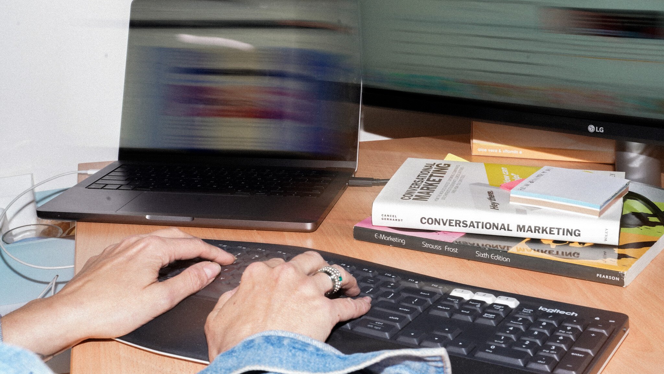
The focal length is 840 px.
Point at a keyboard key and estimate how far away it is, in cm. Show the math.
Location: (503, 355)
Edge pixels: (475, 352), (529, 357)
Size in the image = √((529 - 475)² + (357 - 352)²) = 54 px
True size ≈ 3.8 cm
Depth = focal length × true size / size in the image = 840 × 3.8 / 54 = 59.1 cm
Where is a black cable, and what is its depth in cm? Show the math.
Location: (366, 181)
Edge pixels: (348, 181), (389, 180)
Size in the image = √((389 - 348)² + (181 - 180)²) = 41 px
True size ≈ 4.8 cm
Depth = focal length × true size / size in the image = 840 × 4.8 / 41 = 98.3 cm
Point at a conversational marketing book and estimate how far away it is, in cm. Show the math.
Location: (481, 204)
Edge pixels: (382, 190), (619, 226)
Size in the image = √((619 - 382)² + (226 - 190)²) = 240 px
True size ≈ 22.5 cm
Depth = focal length × true size / size in the image = 840 × 22.5 / 240 = 78.8 cm
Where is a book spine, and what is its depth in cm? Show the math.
Location: (490, 256)
Edge pixels: (352, 232), (623, 280)
Size in the image = √((623 - 352)² + (280 - 232)²) = 275 px
True size ≈ 24.6 cm
Depth = focal length × true size / size in the image = 840 × 24.6 / 275 = 75.1 cm
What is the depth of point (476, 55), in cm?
95.6
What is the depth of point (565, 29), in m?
0.87
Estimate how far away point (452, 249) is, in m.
0.77
